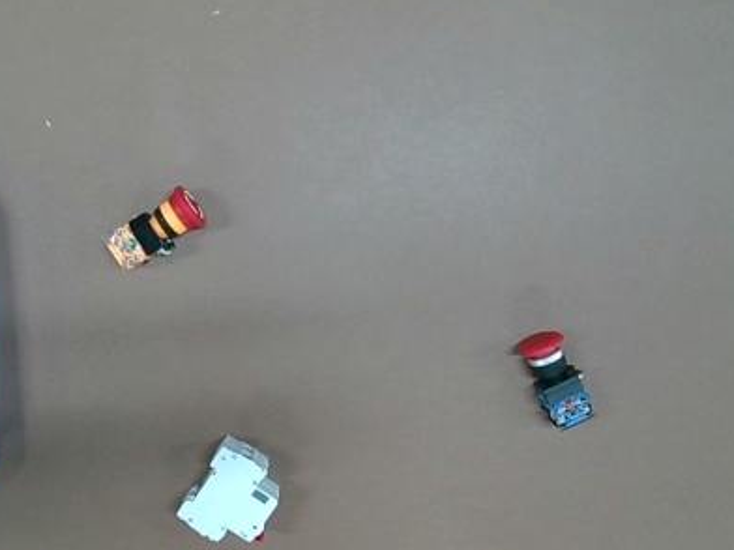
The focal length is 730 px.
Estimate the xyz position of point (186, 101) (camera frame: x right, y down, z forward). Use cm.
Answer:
(-15.0, -14.3, 59.8)

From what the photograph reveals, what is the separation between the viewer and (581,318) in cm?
63.5

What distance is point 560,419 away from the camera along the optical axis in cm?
61.3

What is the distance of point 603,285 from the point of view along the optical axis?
63.4 cm

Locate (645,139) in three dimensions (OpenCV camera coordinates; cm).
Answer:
(23.1, -11.2, 62.7)

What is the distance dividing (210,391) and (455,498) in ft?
0.775

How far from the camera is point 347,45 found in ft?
1.981

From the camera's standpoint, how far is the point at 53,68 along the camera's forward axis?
0.588 metres

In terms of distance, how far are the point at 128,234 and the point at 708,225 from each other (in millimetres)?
485

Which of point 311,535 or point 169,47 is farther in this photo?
point 311,535

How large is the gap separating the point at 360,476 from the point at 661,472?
26.7 cm

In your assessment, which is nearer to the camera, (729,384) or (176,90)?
(176,90)

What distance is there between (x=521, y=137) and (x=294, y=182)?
192mm

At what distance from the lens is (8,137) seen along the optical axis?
23.19 inches

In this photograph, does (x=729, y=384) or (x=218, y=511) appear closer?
(x=218, y=511)

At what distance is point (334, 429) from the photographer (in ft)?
2.060

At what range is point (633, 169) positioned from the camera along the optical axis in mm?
628

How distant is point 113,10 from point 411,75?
0.818 feet

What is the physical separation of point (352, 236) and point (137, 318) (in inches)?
7.76

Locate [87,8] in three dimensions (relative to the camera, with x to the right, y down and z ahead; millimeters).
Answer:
(-229, -218, 586)

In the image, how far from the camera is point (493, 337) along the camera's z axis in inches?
24.86
